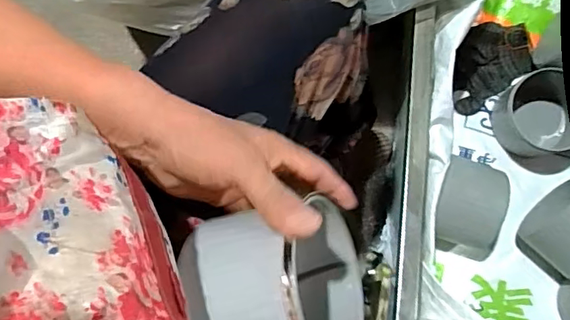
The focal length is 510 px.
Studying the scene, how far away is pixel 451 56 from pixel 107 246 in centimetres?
50.2

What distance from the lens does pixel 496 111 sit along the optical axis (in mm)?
730

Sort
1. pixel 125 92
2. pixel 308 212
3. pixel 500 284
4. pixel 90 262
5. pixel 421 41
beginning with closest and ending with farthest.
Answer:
pixel 90 262
pixel 308 212
pixel 125 92
pixel 421 41
pixel 500 284

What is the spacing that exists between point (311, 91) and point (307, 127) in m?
0.038

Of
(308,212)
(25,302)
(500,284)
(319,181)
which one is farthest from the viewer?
(500,284)

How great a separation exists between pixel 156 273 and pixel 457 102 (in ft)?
1.970

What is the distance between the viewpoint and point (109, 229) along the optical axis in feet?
0.699

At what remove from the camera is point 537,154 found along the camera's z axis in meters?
0.723

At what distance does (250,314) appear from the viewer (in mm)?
272

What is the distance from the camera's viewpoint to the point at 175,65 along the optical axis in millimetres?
377

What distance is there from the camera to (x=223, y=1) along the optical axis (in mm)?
362

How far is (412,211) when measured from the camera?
529 mm

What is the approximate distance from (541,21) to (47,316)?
0.748 metres

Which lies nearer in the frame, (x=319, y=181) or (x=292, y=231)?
(x=292, y=231)

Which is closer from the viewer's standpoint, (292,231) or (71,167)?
(71,167)

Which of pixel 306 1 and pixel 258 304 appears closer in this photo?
pixel 258 304

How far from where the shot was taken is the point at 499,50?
0.726 meters

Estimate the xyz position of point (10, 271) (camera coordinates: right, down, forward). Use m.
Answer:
(-0.095, 0.038, 0.176)

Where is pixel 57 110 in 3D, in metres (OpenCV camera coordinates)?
(-0.098, -0.021, 0.218)

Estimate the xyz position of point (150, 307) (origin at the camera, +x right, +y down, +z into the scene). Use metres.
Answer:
(-0.058, 0.064, 0.219)

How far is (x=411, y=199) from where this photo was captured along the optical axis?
53.3 centimetres

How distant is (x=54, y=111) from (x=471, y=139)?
0.626 meters

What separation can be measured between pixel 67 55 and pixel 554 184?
0.651m
